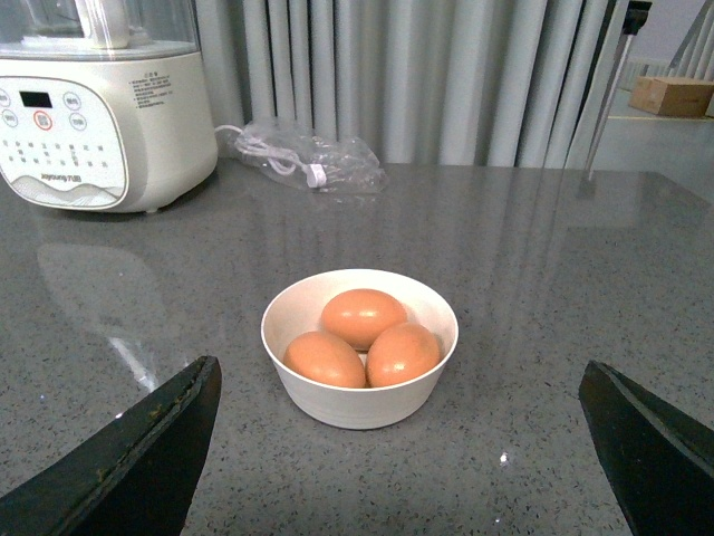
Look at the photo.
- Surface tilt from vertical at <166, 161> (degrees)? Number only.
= 1
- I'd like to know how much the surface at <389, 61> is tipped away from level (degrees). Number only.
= 88
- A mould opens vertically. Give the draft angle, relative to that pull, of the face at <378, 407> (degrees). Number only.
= 13
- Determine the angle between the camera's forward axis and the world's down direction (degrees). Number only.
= 60
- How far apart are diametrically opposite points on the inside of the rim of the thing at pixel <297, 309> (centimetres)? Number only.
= 11.0
